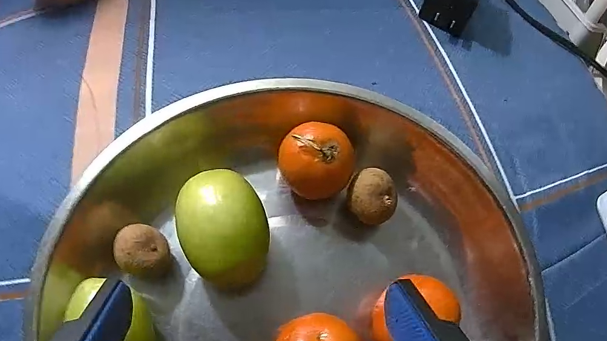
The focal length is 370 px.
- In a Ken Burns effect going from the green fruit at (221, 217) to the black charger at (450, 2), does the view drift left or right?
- right
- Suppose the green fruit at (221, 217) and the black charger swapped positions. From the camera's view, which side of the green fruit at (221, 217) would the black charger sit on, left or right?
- left
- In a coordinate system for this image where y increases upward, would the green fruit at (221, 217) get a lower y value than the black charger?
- yes
